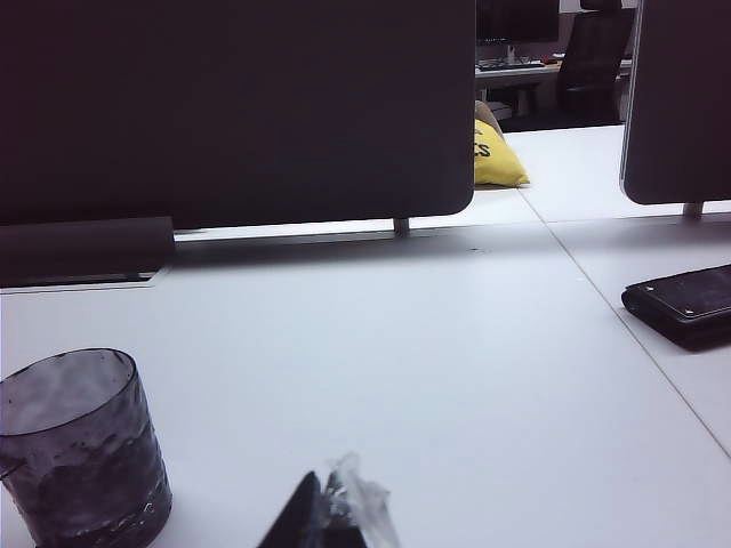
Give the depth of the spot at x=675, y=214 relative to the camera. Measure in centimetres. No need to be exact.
approx. 73 cm
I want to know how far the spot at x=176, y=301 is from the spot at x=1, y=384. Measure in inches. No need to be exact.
approx. 12 in
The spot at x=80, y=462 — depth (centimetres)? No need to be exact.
approx. 25 cm
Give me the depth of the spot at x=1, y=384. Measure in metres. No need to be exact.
approx. 0.28 m
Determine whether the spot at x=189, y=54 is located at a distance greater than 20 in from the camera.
yes
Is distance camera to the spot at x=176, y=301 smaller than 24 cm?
no
